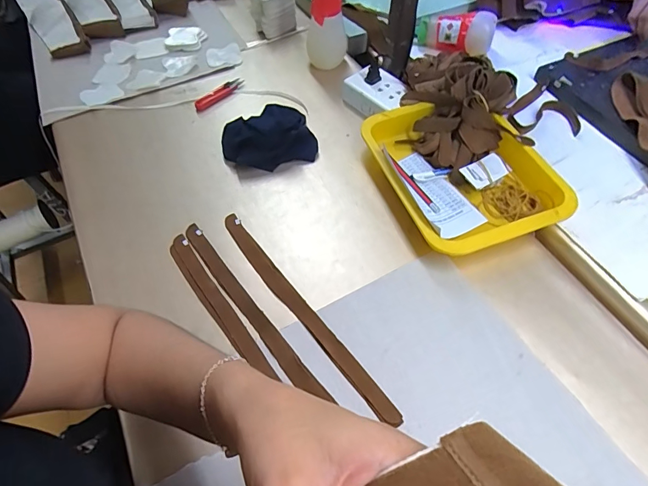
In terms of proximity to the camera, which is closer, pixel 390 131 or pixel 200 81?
pixel 390 131

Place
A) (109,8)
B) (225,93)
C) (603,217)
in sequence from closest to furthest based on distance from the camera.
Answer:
1. (603,217)
2. (225,93)
3. (109,8)

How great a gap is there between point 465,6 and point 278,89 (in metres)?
0.416

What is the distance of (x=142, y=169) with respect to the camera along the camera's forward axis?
1.962 ft

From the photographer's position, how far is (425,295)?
476 mm

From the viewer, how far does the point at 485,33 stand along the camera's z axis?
697 millimetres

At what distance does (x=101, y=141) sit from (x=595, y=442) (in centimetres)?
75.5

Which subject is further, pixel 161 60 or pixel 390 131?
pixel 161 60

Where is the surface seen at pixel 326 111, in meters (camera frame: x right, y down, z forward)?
(0.003, -0.218, 0.664)

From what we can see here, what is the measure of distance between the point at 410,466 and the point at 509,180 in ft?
1.615

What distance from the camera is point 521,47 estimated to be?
2.462 feet

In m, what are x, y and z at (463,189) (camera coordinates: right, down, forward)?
(0.191, -0.074, 0.563)

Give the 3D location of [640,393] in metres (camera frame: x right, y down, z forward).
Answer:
(0.319, 0.152, 0.422)

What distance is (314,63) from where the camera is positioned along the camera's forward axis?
0.733 metres

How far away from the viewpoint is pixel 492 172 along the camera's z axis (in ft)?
1.770

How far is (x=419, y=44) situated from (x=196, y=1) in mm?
480

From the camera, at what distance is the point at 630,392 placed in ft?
1.385

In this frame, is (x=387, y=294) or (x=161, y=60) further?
(x=161, y=60)

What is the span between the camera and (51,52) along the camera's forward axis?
730mm

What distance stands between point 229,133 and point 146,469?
0.442 meters

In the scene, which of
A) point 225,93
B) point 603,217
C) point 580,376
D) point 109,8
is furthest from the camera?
point 109,8

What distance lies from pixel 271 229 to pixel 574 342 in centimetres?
37.4

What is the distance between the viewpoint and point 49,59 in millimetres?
726
